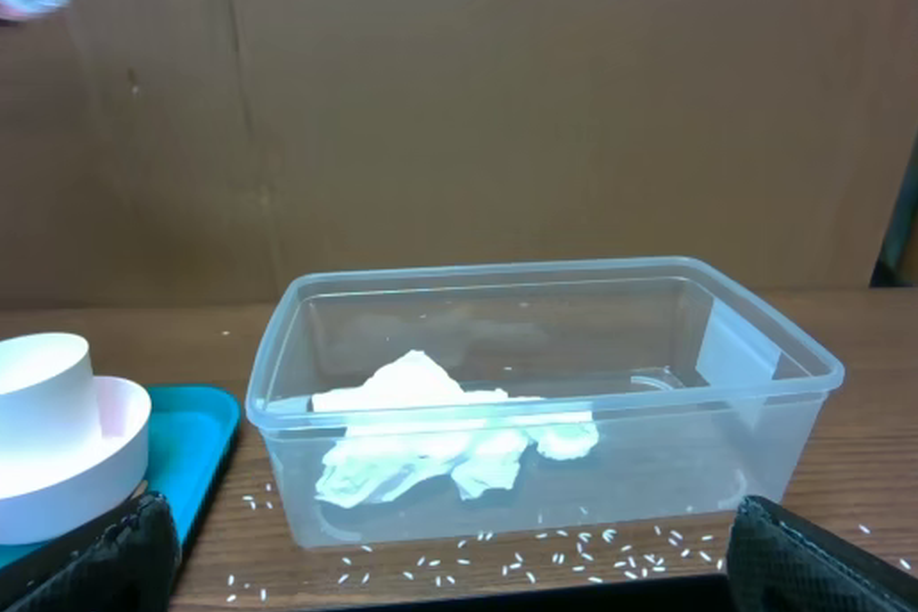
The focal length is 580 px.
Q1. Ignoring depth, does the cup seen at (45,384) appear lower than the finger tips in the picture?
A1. no

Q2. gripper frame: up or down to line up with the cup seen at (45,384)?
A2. down

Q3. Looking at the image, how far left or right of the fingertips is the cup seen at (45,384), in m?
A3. left 0.224 metres

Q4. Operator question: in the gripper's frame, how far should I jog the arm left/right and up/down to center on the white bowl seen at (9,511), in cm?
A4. left 22.7 centimetres, down 14.4 centimetres

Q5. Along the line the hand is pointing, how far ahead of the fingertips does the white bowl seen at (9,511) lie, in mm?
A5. about 153 millimetres

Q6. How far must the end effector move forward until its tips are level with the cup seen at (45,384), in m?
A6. about 0.198 metres

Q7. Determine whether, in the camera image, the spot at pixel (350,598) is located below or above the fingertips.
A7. below

